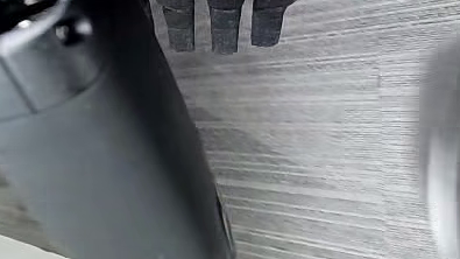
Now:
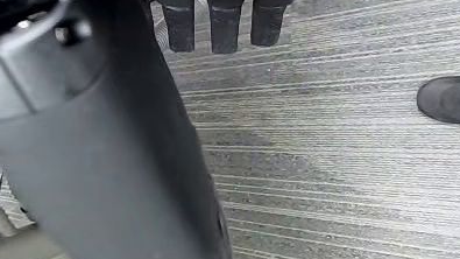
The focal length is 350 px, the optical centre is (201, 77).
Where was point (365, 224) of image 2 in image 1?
[296, 192]
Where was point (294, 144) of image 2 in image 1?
[239, 119]
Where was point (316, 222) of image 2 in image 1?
[253, 191]
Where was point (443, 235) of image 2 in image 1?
[360, 201]
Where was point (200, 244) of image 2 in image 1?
on the gripper
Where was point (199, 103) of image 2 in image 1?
hidden
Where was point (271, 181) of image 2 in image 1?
[218, 153]
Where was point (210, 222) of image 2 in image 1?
on the gripper
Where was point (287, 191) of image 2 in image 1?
[231, 163]
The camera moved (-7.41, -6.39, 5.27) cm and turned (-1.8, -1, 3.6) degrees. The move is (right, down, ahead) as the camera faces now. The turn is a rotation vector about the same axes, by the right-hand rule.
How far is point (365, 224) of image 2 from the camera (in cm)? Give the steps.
Match in image 1: (296, 192)
Lens distortion: small
With the camera's turn undone = (296, 192) rotated by (1.8, 1, -3.6) degrees = (308, 174)
Shift in x = 308 − 365 = -57 px
Pixels from centre = 308 − 201 = 107 px
Depth = (focal length × move right − pixels from centre × move ahead) / shift = (350 × (-7.41) − 107 × 5.27) / (-57) = (-2593.5 − 563.89) / (-57) = -3157.39 / (-57) = 55.4 cm
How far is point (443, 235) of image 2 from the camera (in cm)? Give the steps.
Match in image 1: (360, 201)
Lens distortion: small
With the camera's turn undone = (360, 201) rotated by (1.8, 1, -3.6) degrees = (373, 179)
Shift in x = 373 − 443 = -70 px
Pixels from centre = 373 − 201 = 172 px
Depth = (focal length × move right − pixels from centre × move ahead) / shift = (350 × (-7.41) − 172 × 5.27) / (-70) = (-2593.5 − 906.44) / (-70) = -3499.94 / (-70) = 50.0 cm
